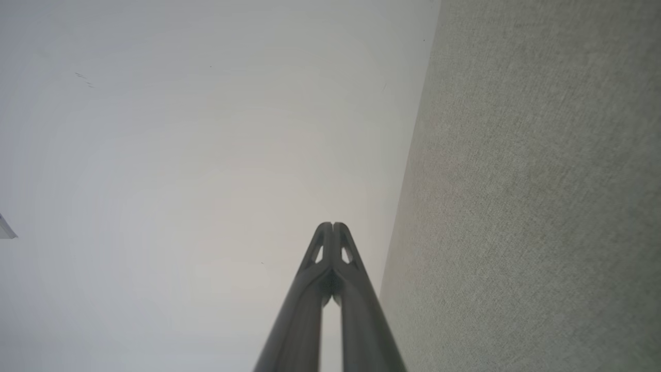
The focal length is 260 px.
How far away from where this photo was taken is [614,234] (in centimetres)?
11.2
